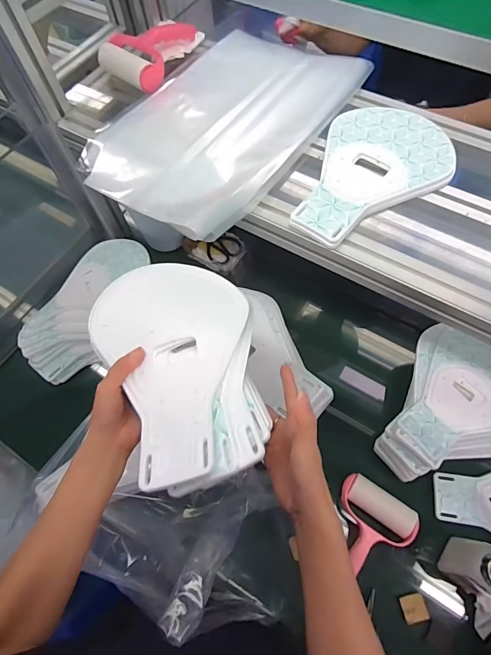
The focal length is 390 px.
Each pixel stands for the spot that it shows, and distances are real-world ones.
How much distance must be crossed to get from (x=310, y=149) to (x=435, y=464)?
1.552 feet

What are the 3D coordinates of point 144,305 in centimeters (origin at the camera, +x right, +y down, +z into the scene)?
(-11.5, -2.5, 44.1)

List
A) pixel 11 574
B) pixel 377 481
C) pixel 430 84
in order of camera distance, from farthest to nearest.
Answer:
pixel 430 84 → pixel 377 481 → pixel 11 574

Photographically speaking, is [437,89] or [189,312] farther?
[437,89]

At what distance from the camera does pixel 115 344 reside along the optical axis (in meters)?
0.431

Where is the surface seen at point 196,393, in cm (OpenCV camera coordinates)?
(-4.8, 6.6, 38.4)

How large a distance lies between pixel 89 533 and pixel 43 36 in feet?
2.109

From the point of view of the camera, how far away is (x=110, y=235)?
86.9cm

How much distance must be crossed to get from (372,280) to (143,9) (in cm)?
62.0

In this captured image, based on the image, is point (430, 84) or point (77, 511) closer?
point (77, 511)

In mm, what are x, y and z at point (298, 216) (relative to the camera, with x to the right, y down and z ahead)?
(67, -140, 485)

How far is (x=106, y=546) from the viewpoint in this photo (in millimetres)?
549

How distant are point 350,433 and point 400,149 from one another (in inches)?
18.36

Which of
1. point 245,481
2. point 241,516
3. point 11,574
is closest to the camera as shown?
point 11,574

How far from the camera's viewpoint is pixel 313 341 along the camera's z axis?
1.112 metres

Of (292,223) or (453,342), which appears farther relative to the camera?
(453,342)

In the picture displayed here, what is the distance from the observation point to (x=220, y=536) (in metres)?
0.430

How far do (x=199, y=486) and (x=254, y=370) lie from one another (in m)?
0.306

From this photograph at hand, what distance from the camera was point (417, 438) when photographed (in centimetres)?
53.0

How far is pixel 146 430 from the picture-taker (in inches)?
14.68

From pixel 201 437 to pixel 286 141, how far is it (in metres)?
0.429

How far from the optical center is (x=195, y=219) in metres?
0.503

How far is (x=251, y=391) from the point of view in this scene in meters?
0.387
